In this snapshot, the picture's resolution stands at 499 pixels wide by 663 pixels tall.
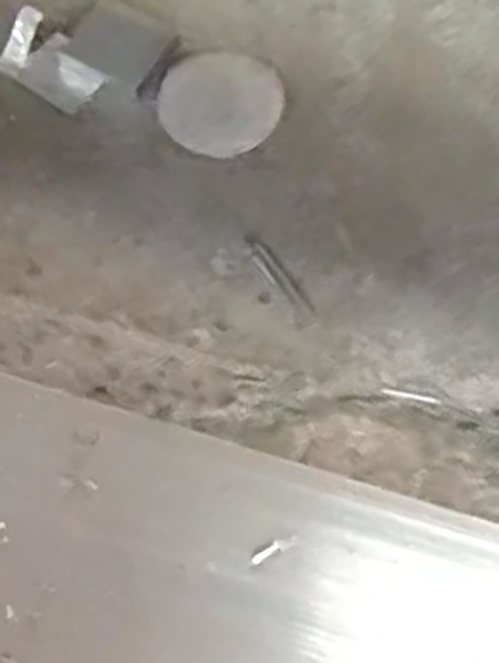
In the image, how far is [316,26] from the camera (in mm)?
1005

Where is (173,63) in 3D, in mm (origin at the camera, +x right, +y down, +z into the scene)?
(-76, -266, 957)

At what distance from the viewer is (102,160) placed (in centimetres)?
96.4

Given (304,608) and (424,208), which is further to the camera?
(424,208)

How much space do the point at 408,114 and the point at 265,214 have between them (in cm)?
17.7

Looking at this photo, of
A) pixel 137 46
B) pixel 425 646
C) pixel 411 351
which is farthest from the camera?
pixel 137 46

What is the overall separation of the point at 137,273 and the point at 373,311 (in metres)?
0.22

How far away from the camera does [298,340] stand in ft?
2.88

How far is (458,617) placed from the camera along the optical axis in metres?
0.27

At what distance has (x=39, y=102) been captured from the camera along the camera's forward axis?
0.97 metres

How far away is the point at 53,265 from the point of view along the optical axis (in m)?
0.89

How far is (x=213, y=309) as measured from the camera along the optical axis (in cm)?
88.5

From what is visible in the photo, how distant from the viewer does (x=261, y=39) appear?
100.9cm

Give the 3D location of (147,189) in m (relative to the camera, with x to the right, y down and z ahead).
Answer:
(-0.100, -0.138, 0.940)

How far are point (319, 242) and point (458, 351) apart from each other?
0.16 meters

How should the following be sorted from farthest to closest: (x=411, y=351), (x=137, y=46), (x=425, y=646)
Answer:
(x=137, y=46) → (x=411, y=351) → (x=425, y=646)

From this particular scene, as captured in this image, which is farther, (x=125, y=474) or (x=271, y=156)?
(x=271, y=156)

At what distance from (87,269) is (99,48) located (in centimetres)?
24.4

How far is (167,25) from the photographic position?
978mm

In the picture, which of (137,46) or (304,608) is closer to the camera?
(304,608)

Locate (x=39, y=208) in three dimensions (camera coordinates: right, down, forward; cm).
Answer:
(-20.5, -12.1, 93.6)

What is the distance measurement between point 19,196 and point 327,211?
0.987 ft

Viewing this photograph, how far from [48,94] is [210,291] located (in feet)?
0.90
